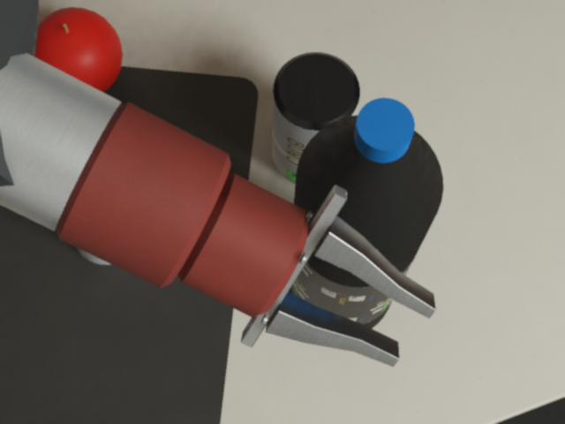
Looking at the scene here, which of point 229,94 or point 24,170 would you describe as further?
point 229,94

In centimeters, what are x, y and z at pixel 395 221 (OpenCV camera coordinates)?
(6.4, 0.5, 52.0)

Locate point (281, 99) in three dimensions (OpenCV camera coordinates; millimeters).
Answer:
(-1, -84, 689)

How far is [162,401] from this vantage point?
73.1cm

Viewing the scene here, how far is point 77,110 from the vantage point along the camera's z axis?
1.171 feet

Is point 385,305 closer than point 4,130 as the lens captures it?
No

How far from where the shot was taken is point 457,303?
0.76m

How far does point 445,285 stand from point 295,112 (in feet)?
0.66

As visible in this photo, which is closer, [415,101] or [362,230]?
[362,230]

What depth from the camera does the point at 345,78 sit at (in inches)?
27.39

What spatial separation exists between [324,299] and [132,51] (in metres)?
0.32

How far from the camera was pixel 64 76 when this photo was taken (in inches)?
14.60

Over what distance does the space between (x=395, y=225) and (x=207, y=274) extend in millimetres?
178

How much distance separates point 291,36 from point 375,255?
49.1 centimetres

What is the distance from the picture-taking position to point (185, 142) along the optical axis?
1.215 feet

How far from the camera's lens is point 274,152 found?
774 millimetres

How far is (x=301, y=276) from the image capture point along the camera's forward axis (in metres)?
0.65
